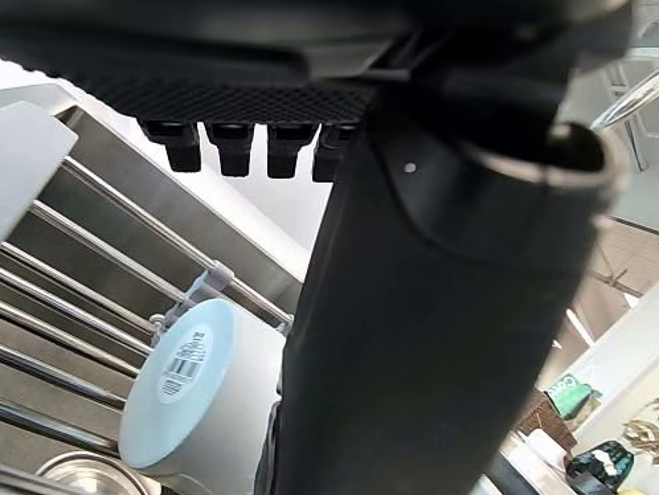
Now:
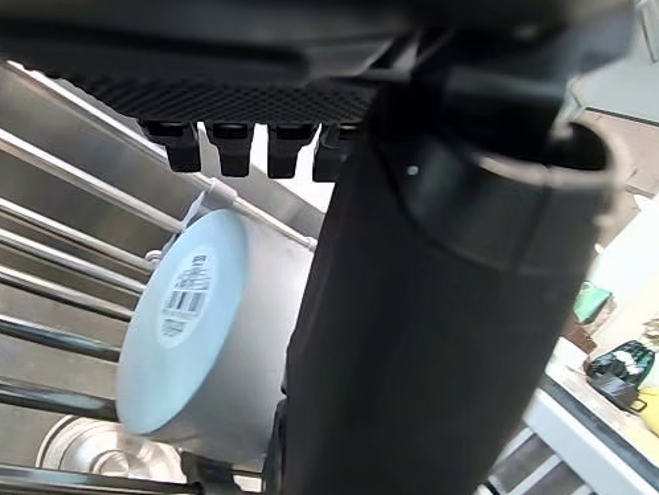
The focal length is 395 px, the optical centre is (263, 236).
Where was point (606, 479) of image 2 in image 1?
out of view
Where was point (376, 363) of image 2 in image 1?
on the gripper
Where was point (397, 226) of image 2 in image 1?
on the gripper
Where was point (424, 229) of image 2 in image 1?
on the gripper
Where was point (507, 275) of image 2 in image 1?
on the gripper
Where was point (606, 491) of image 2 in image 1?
out of view
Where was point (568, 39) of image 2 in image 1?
on the gripper
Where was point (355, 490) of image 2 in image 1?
on the gripper
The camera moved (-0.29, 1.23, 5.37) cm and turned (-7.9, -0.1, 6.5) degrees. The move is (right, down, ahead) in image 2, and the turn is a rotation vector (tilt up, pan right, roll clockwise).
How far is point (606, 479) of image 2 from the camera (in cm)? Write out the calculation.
Match in image 1: out of view, so can't triangulate
Depth ≈ 21.0 cm
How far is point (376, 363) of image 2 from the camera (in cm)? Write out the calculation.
Match in image 1: it moves with the camera, so can't triangulate
Depth ≈ 5.3 cm
